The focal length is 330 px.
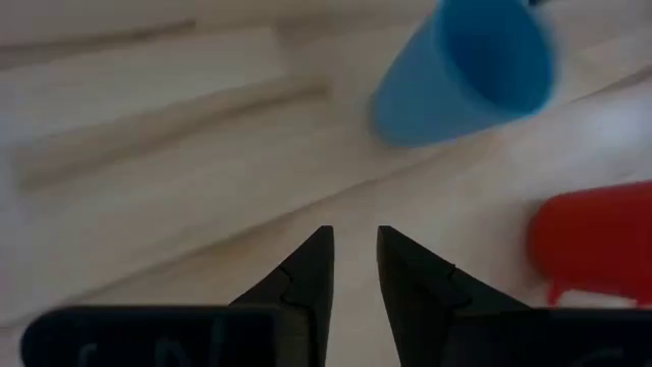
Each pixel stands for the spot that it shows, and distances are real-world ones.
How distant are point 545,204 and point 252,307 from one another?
1.015ft

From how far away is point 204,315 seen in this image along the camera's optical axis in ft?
0.115

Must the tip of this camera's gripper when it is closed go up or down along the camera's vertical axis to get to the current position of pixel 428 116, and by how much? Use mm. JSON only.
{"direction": "up", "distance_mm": 60}

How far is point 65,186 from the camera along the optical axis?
190 mm

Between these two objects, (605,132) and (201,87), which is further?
(605,132)

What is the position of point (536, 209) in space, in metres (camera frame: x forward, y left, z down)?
(0.292, -0.186, 0.020)

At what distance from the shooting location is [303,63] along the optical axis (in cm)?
24.6

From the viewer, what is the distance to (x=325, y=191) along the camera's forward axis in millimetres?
236

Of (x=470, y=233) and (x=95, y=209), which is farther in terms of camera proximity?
(x=470, y=233)

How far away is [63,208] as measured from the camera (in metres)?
0.188

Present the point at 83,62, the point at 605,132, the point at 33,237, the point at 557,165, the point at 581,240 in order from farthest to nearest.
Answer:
the point at 605,132 → the point at 557,165 → the point at 581,240 → the point at 83,62 → the point at 33,237

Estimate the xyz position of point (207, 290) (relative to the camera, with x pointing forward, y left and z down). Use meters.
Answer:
(0.204, 0.075, 0.064)

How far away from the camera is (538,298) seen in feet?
0.913

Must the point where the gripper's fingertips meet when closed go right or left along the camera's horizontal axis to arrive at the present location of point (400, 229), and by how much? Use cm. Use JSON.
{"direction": "right", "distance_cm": 4.5}

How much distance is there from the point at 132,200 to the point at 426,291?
193 millimetres

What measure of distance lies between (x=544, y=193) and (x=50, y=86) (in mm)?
383

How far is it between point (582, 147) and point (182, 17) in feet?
1.217

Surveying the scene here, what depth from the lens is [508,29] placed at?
0.191m

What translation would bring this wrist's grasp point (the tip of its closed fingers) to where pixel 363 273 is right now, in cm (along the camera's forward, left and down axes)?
(12.6, -1.5, 4.3)

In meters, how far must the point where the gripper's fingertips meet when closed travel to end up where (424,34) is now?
0.124

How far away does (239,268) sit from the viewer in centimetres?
21.2

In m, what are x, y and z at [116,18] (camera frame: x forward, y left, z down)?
(0.212, 0.137, -0.109)

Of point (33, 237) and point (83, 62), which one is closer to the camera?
point (33, 237)

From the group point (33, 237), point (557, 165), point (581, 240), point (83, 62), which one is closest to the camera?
point (33, 237)

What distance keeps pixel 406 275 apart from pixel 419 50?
0.139 meters

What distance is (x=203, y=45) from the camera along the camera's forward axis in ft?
0.740

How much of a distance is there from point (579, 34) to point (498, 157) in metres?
0.188
